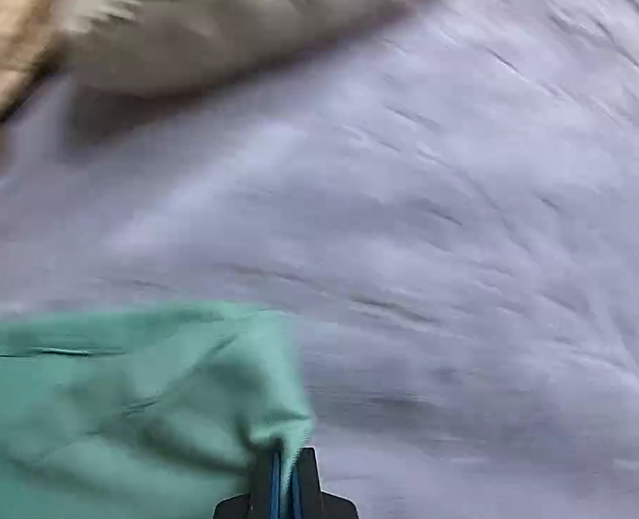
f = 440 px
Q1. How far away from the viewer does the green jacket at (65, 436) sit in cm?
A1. About 14 cm.

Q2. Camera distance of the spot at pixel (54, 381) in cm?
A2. About 16 cm.

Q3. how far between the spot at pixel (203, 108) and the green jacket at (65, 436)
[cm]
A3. About 19 cm.

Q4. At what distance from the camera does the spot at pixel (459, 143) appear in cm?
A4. About 15 cm.

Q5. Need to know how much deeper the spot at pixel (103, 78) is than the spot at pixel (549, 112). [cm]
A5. About 10 cm.

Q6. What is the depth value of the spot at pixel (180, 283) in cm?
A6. About 17 cm.

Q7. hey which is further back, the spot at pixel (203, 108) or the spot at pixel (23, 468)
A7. The spot at pixel (203, 108).

